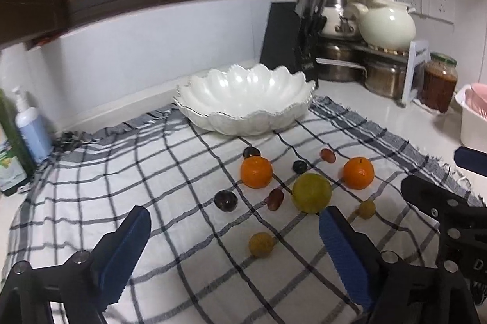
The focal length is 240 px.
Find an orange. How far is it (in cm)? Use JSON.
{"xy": [255, 171], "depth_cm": 31.2}
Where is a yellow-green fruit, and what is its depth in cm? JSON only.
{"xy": [312, 190], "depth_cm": 26.0}
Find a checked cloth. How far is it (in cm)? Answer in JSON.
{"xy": [201, 314], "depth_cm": 18.4}
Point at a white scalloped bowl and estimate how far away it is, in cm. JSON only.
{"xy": [238, 101], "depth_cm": 55.9}
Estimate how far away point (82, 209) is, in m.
0.307
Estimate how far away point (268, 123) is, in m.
0.389
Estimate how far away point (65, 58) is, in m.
0.406
